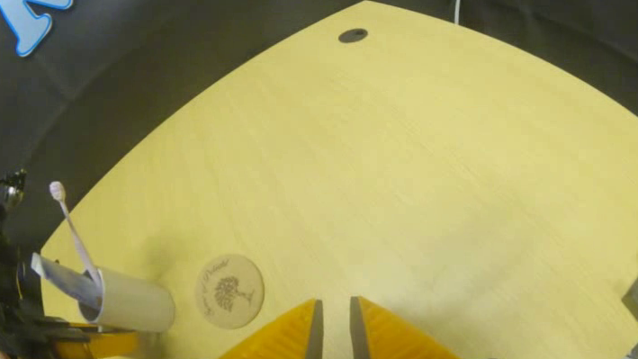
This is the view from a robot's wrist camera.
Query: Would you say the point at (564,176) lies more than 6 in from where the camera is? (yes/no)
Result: yes
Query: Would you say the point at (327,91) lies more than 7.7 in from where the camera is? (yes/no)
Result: yes
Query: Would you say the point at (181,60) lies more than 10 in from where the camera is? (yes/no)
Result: yes
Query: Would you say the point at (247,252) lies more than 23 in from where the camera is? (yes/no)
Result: no
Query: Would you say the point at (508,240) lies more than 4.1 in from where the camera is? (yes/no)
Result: yes
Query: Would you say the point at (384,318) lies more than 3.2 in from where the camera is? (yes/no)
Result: yes
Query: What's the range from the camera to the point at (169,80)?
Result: 20 in.
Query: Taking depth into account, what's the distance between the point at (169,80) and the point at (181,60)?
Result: Best guess: 2 in.
